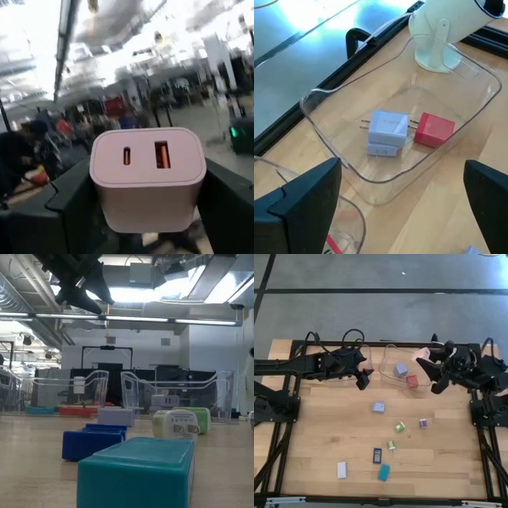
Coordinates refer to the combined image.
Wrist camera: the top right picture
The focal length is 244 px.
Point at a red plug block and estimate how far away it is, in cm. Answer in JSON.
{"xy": [434, 130], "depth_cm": 38.7}
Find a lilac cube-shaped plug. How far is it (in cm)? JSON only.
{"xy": [388, 132], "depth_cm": 35.4}
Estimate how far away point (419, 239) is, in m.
0.316
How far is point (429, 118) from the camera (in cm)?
39.6
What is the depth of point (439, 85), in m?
0.490
